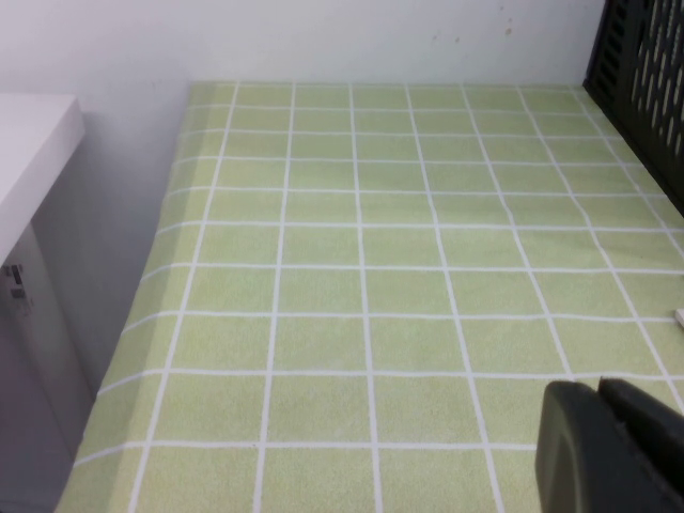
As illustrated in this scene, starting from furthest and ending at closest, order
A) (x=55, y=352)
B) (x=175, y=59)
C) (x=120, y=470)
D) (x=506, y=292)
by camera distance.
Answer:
(x=55, y=352)
(x=175, y=59)
(x=506, y=292)
(x=120, y=470)

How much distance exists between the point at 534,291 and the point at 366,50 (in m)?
0.286

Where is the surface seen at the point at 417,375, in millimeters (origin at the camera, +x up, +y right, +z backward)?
(-54, 35, -311)

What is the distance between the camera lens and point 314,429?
285mm

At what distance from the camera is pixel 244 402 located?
11.60 inches

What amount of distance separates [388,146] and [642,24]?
0.207 meters

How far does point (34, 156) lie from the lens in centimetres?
47.5

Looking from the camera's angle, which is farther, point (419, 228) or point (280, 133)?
point (280, 133)

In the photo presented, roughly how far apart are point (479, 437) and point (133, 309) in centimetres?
19.3

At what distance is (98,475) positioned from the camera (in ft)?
0.880

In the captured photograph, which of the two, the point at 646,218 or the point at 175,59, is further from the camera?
the point at 175,59

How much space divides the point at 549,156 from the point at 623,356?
20.0cm

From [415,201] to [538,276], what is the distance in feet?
0.320

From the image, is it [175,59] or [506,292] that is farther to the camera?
[175,59]

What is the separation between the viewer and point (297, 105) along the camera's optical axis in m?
0.531

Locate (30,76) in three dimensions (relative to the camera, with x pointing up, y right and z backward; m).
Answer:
(0.156, -0.262, -0.547)

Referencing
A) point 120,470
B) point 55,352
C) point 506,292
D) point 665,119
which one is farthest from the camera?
point 55,352

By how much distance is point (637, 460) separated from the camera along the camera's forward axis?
8.7cm

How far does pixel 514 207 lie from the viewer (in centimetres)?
42.6

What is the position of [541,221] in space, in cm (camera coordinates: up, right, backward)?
(2.6, 12.5, -41.5)

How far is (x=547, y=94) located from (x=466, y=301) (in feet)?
0.950

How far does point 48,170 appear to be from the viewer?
1.635ft

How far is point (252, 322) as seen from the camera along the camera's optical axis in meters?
0.336
